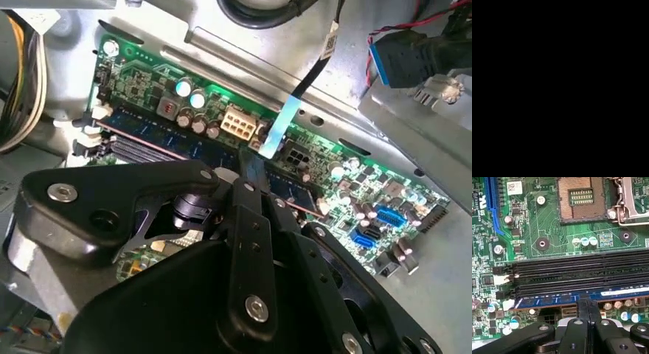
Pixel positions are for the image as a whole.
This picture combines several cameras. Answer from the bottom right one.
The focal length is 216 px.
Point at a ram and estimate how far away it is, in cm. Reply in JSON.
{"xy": [560, 300], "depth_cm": 17.2}
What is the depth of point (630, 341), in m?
0.095
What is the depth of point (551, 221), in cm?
19.0
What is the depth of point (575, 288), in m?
0.186
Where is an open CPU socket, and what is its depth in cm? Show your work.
Pixel: (580, 198)
Edges: (558, 199), (603, 196)
Apparent size = √((603 - 558)² + (199 - 196)²) = 45 px
Physical size ≈ 4.0 cm
Depth = focal length × physical size / apparent size = 216 × 4.0 / 45 = 19.2 cm
